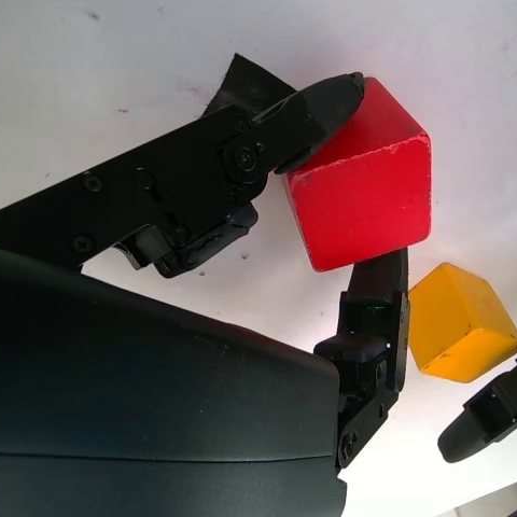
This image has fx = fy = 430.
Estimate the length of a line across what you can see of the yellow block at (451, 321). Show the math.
True size ≈ 6.7 cm
Endpoints: (424, 278), (483, 372)
Apparent size = √((483 - 424)² + (372 - 278)²) = 111 px
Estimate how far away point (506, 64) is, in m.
0.166
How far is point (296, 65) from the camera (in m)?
0.154
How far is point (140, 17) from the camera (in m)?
0.136
